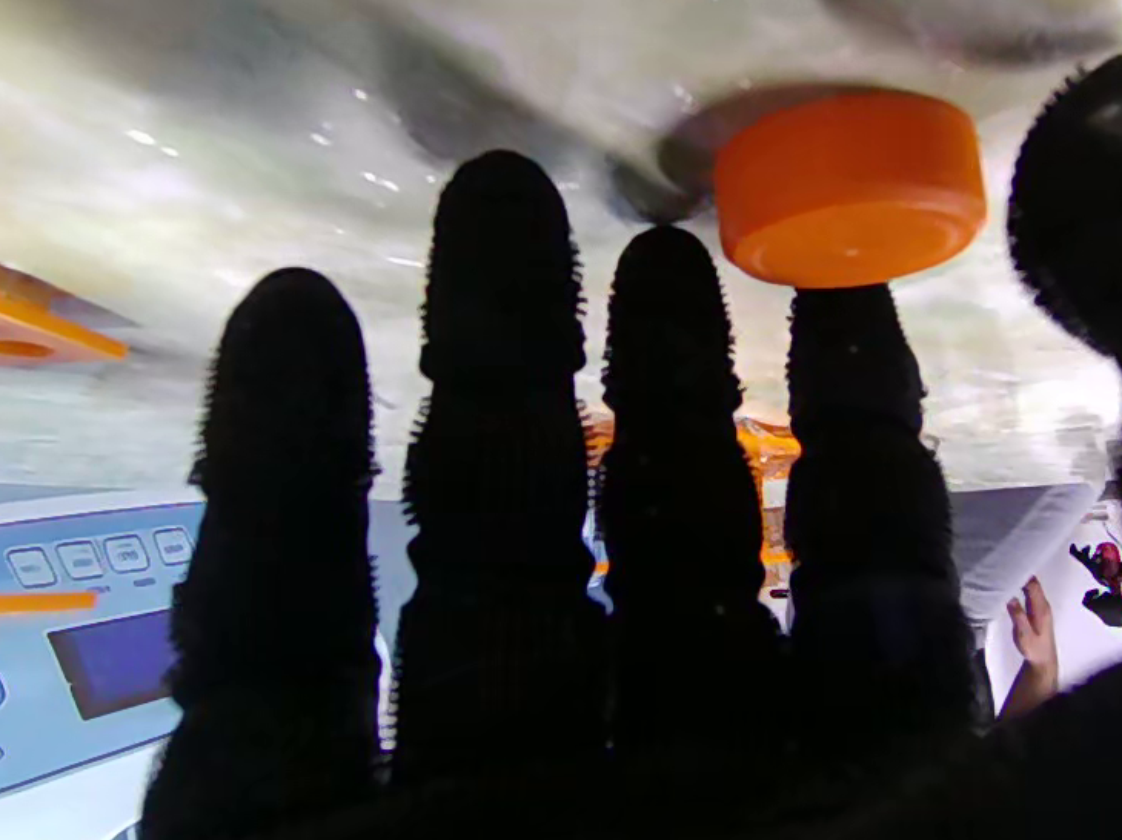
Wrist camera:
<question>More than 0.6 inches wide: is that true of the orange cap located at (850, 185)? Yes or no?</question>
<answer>yes</answer>
